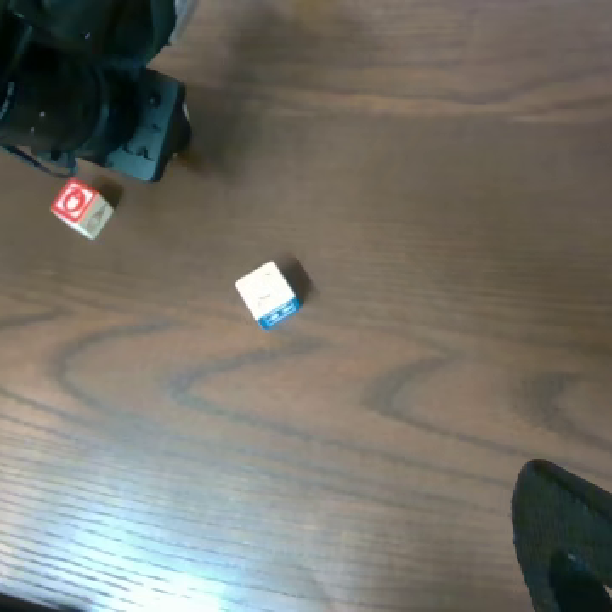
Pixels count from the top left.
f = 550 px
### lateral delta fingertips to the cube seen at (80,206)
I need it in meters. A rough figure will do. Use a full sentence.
The lateral move that lines the hand up with the cube seen at (80,206) is 0.12 m left.

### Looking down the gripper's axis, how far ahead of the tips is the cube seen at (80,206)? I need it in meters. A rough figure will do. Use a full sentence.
Along where the gripper points, the separation between its tips and the cube seen at (80,206) is 0.34 m.

